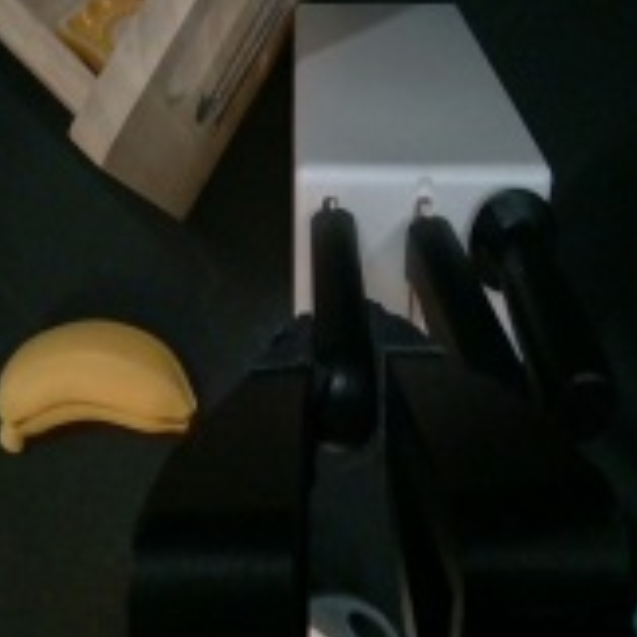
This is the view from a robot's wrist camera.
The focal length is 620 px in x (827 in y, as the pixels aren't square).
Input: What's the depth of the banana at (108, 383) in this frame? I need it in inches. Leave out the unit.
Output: 10.4
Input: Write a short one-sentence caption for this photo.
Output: A robot gripper hovers by a white block with black handles, beside a banana.
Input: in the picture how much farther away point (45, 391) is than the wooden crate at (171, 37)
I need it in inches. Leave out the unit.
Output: 3.8
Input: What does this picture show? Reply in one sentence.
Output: A black gripper reaches towards a white block with black handles sticking out of it, with a yellow banana and part of a wooden box nearby on a dark surface.
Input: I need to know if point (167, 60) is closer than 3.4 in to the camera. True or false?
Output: false
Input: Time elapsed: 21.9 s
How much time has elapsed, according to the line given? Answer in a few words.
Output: 21.9 seconds
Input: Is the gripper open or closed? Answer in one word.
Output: Open
